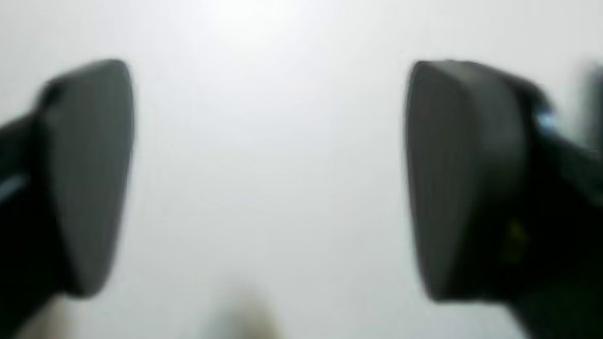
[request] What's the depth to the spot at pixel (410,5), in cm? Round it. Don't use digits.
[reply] twenty-two centimetres
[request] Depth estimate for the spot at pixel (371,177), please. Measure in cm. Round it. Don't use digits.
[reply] twenty centimetres
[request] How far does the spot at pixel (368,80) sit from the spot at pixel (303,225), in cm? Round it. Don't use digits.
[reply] six centimetres
